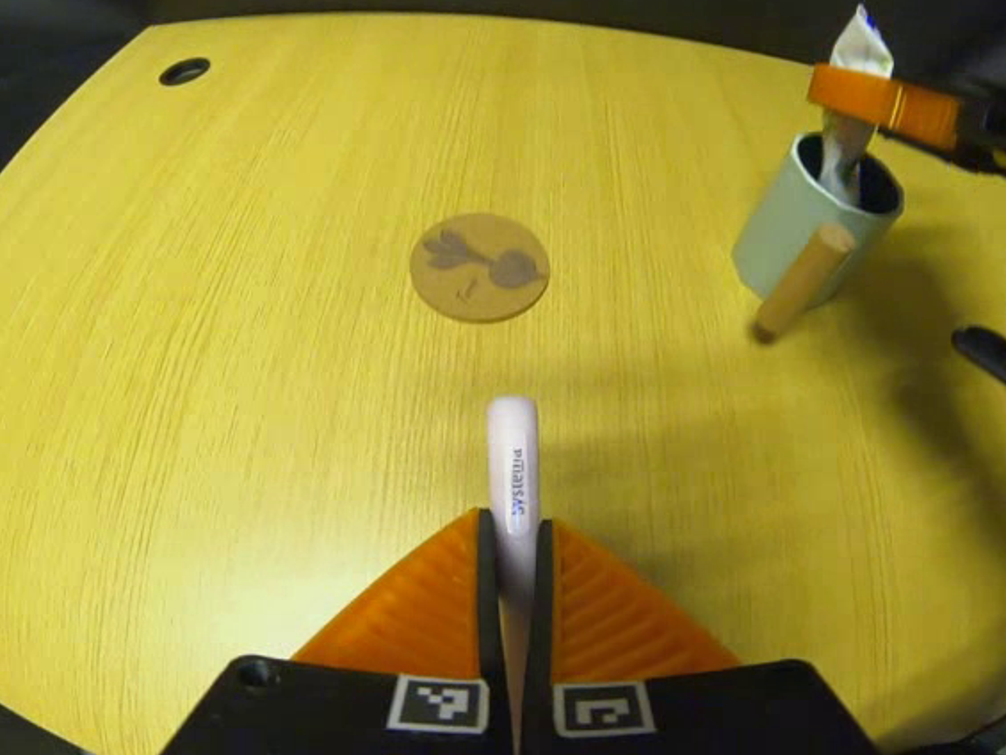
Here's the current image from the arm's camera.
teleop here, will the coaster @ <479, 267> fit between the pads at 1.4 inches open?
Answer:
no
I'm trying to figure out if the toothbrush @ <511, 476> or the coaster @ <479, 267> is closer to the camera. Which?
Answer:
The toothbrush is closest.
